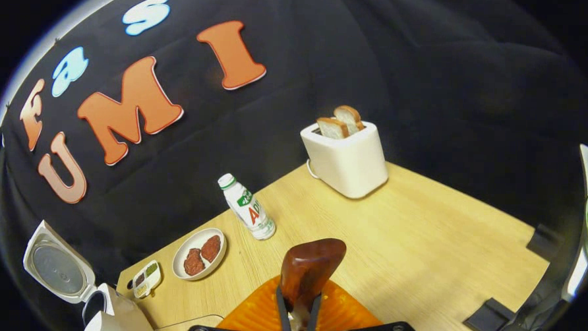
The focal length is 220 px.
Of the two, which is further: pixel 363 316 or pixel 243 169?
pixel 243 169

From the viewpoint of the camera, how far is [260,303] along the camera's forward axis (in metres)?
0.089

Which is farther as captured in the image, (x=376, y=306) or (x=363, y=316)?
(x=376, y=306)

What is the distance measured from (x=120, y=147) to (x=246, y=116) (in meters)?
0.467

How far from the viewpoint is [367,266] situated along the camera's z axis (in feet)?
0.946

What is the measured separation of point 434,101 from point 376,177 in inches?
18.82

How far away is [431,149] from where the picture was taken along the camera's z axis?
707 millimetres

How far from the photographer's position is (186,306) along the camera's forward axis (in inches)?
13.30

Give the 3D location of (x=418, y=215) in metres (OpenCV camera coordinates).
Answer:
(0.230, 0.101, 0.328)

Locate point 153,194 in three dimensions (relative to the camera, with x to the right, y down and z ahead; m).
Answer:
(-0.506, 0.108, 0.628)

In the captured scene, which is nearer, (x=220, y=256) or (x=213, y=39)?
(x=220, y=256)

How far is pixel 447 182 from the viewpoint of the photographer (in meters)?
0.694

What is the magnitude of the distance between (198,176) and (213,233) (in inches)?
9.24

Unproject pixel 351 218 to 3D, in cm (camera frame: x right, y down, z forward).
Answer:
(11.8, 12.1, 40.1)

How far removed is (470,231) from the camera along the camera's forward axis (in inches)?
9.41

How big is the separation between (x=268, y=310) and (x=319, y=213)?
0.385 meters

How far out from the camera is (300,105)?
69.8 cm

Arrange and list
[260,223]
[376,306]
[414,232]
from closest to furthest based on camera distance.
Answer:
[376,306] < [414,232] < [260,223]

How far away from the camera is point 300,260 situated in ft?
0.276

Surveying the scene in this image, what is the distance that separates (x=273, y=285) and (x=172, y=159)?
2.133 feet

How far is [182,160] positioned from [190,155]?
3.3 cm

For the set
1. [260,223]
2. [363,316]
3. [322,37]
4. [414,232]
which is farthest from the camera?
[322,37]

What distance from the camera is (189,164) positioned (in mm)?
641
